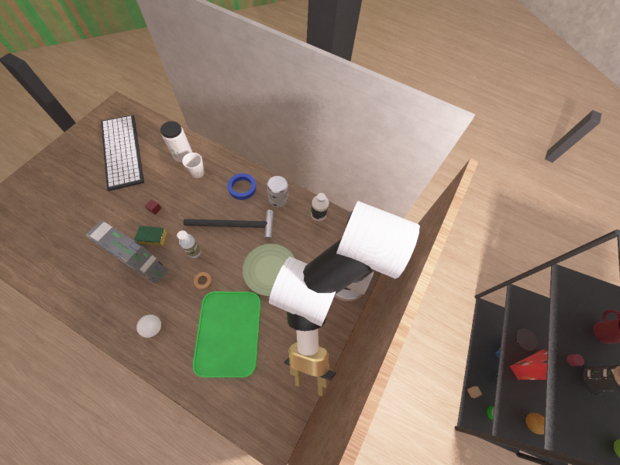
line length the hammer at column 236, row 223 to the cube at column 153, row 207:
12.1 inches
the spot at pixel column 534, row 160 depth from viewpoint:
90.1 inches
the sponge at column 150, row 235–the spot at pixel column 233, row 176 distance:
14.5 inches
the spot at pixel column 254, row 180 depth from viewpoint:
47.6 inches
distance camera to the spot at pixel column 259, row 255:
43.0 inches
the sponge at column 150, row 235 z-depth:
42.3 inches
